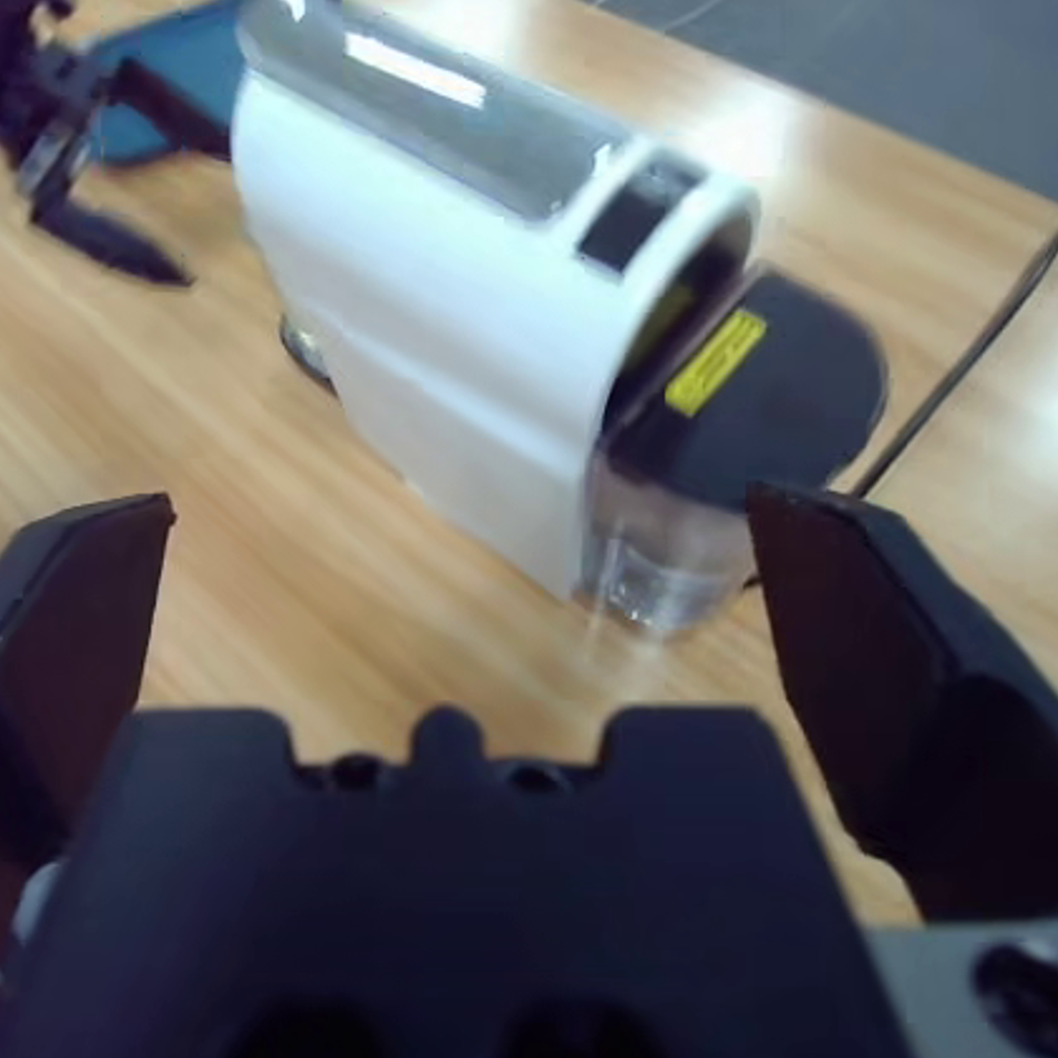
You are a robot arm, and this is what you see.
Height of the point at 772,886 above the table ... 0.350m.
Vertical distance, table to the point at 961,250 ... 0.000m.
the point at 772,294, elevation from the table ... 0.169m.
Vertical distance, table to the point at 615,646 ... 0.000m.
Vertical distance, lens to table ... 0.403m.
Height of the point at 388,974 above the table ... 0.355m.
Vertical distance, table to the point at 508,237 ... 0.215m.
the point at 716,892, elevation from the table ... 0.350m.
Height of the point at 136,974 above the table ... 0.356m.
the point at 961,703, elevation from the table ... 0.324m.
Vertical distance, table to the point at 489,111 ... 0.222m.
